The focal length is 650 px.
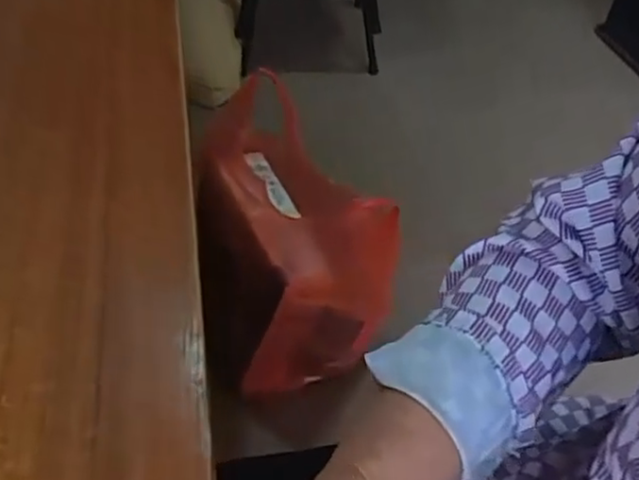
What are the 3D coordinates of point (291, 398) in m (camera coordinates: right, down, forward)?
(-0.043, 0.242, 1.002)

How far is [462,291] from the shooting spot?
0.331m

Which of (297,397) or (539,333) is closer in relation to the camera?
(539,333)

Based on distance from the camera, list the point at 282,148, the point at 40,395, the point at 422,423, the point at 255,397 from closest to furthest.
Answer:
the point at 422,423
the point at 40,395
the point at 255,397
the point at 282,148

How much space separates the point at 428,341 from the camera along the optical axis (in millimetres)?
311

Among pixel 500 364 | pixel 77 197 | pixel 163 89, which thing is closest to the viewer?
pixel 500 364

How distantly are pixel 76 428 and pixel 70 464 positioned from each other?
0.023 meters

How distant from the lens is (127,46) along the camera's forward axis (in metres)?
0.575

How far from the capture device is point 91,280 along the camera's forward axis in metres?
0.455

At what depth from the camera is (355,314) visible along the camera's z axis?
0.956 meters

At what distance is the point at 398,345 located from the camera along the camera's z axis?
0.316 meters

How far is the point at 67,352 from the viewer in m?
0.407

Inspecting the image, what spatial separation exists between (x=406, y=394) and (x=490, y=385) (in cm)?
4.0

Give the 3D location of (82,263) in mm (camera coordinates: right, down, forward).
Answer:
(-169, 17, 461)

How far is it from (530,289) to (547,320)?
0.054 feet

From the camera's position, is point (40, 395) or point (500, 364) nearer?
point (500, 364)

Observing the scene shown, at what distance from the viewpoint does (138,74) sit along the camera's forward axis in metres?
0.566

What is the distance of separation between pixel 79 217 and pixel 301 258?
0.410 meters

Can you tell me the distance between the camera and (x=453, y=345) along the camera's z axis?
0.303 metres

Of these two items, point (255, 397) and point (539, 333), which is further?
point (255, 397)

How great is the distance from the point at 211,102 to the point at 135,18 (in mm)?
999

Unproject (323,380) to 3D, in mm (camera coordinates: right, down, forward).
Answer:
(6, 222, 1039)
